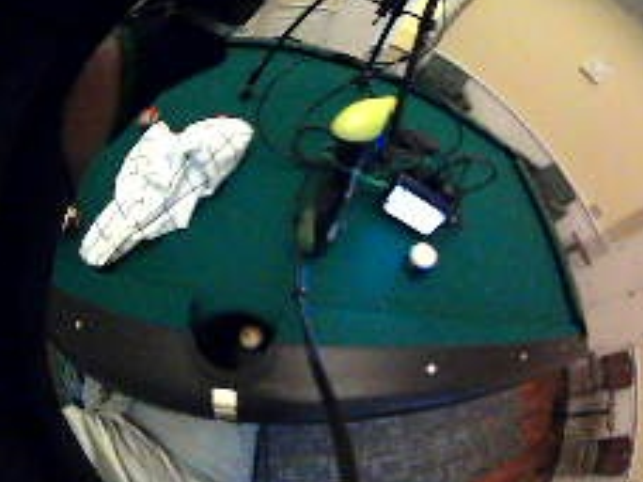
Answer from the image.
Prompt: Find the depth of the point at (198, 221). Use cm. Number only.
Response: 36.3

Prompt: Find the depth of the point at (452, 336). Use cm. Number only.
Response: 29.7

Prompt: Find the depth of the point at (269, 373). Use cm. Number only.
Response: 23.6

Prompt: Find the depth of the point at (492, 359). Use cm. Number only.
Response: 28.3

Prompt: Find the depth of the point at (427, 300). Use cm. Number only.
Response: 36.8

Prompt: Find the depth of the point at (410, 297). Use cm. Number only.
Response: 36.5

